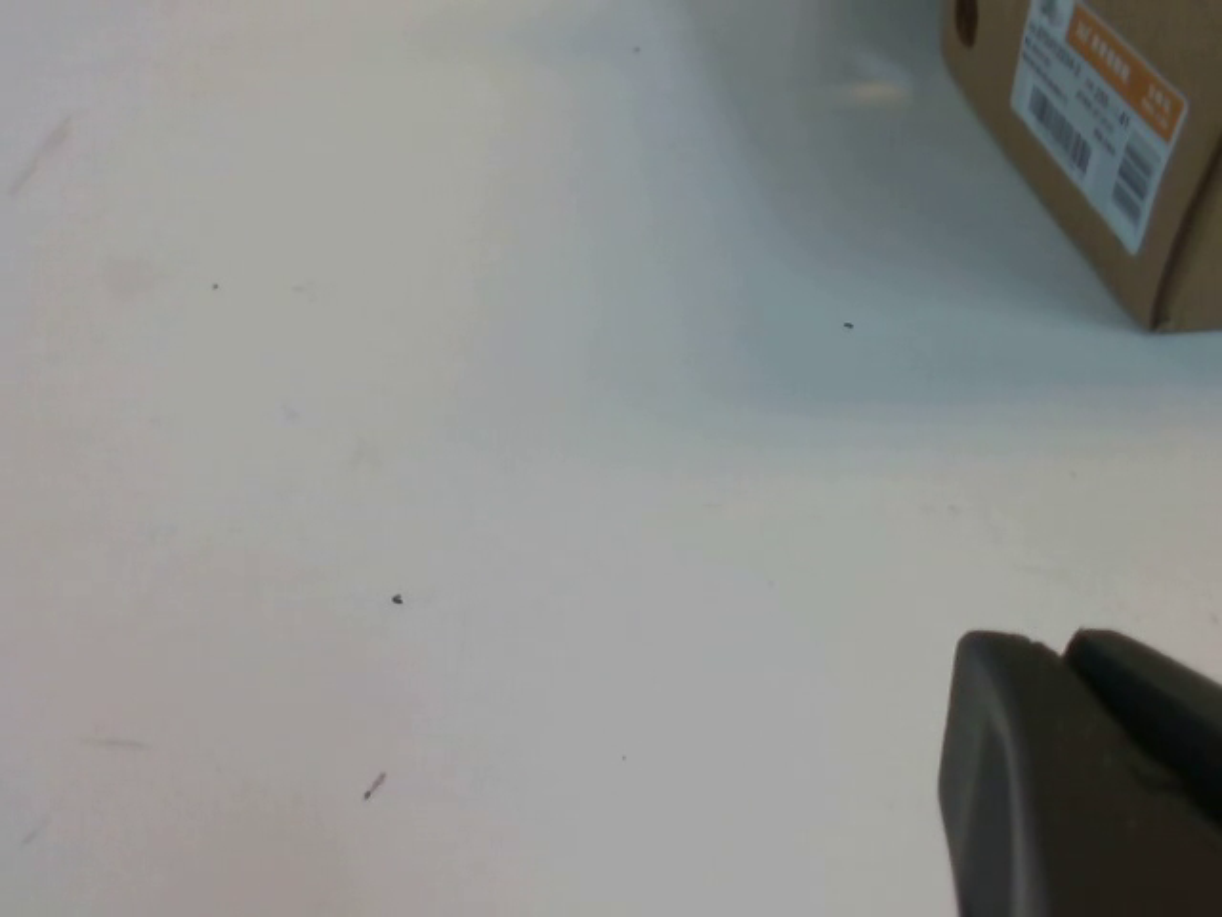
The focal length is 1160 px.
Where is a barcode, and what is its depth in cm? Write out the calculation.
Pixel: (1138, 163)
Endpoints: (1124, 215), (1145, 145)
Size in the image = sqrt((1145 - 1124)^2 + (215 - 145)^2) = 73 px
Actual size ≈ 2.1 cm
Distance from the camera = focal length * actual size / size in the image = 1160 * 2.1 / 73 = 33.4 cm
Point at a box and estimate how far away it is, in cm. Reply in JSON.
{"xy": [1096, 94], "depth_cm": 36.6}
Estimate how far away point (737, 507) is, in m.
0.30
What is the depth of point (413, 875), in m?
0.23
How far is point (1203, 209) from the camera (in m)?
0.33
